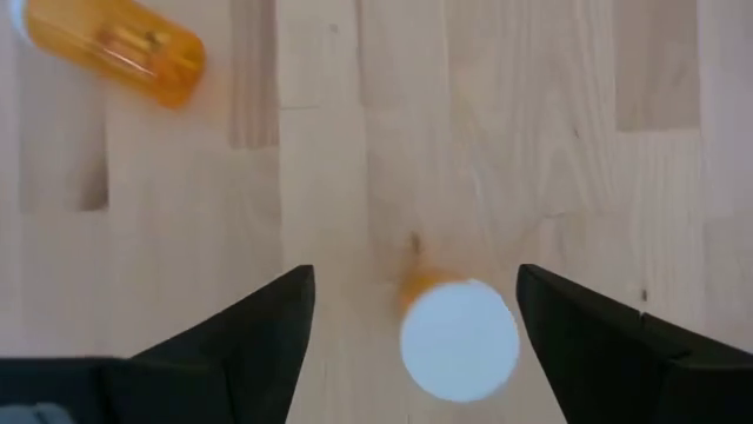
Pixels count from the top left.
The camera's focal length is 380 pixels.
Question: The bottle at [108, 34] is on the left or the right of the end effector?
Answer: Looks like left.

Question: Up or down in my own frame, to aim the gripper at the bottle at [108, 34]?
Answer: Move up.

